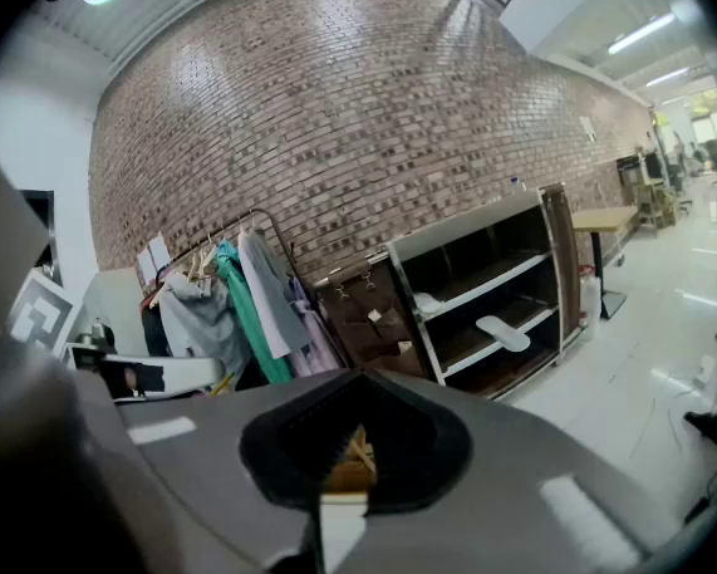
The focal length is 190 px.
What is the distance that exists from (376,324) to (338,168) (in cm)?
95.3

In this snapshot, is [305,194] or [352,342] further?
[305,194]

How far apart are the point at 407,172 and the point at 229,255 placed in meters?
1.095

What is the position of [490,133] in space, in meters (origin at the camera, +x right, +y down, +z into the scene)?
(0.962, -1.115, 0.959)

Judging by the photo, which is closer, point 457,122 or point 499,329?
point 499,329

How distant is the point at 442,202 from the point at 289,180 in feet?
3.224

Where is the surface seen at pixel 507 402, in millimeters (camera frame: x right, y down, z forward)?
(843, 677, 821)

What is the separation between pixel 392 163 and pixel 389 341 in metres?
1.027

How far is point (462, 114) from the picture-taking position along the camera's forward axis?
0.937 meters

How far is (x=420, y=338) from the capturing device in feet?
2.328

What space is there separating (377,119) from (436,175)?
0.532 meters

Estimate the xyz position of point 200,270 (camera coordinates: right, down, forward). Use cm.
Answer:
(-76.2, -6.9, 76.5)

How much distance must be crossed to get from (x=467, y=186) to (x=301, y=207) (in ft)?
3.586

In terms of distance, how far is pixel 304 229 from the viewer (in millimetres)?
1113

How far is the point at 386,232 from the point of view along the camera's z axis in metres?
1.121

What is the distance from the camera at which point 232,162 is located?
1.007 meters

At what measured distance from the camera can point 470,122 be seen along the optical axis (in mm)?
948

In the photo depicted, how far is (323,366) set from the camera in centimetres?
86.6

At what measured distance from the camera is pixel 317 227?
3.648 feet

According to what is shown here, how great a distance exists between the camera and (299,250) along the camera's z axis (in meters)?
1.140

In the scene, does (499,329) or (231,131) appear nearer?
(499,329)
